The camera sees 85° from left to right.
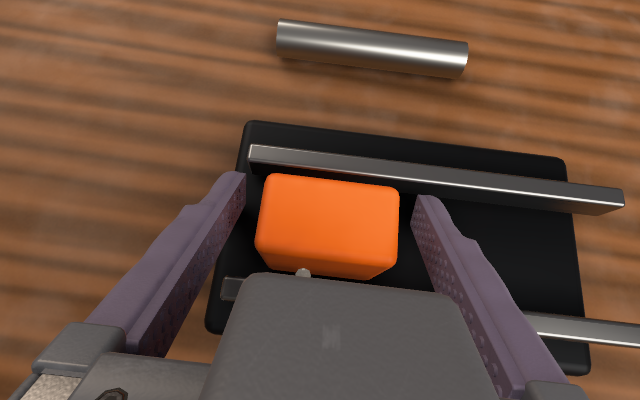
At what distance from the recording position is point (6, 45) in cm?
24.8

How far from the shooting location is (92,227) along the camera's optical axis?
210 millimetres

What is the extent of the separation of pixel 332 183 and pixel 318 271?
4.3 cm

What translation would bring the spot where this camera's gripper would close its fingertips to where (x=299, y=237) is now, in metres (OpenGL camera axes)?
(-0.012, -0.013, 0.050)

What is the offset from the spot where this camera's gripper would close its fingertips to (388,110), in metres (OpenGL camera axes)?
(0.044, 0.063, -0.078)

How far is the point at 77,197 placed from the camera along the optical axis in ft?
0.71

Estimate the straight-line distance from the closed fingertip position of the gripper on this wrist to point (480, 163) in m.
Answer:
0.09

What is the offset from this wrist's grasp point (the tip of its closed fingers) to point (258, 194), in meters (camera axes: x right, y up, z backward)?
(-0.036, 0.002, -0.006)

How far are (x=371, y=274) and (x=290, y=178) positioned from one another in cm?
5.0

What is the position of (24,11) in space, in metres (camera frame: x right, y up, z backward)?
(-0.219, 0.139, -0.258)

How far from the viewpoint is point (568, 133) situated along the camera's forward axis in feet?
0.81

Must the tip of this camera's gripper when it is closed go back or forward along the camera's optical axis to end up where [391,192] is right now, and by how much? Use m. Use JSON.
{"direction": "back", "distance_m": 0.043}

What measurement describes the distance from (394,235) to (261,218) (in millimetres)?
46

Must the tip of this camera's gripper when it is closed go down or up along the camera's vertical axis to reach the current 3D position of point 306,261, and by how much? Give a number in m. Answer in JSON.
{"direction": "down", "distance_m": 0.022}

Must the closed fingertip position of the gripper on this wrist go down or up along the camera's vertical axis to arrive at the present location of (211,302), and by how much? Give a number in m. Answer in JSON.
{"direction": "down", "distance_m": 0.047}

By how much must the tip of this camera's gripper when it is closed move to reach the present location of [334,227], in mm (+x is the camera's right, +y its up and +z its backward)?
(0, -10, 49)

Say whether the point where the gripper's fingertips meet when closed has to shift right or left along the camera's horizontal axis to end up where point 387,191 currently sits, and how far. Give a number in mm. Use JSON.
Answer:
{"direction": "right", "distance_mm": 19}

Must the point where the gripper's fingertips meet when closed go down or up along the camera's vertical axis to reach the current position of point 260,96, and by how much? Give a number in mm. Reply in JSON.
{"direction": "up", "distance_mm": 72}

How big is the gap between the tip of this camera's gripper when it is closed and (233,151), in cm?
9.3

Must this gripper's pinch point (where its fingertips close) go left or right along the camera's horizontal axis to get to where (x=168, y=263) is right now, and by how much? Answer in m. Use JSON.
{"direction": "left", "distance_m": 0.047}
